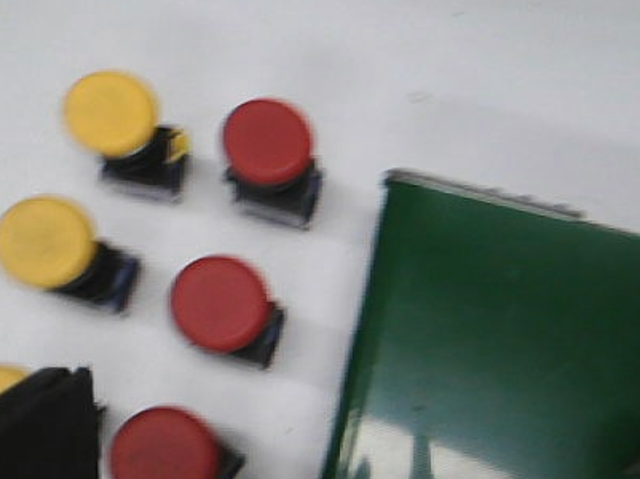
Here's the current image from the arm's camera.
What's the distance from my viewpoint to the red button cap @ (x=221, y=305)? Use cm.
29.0 cm
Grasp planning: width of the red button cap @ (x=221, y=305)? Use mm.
37 mm
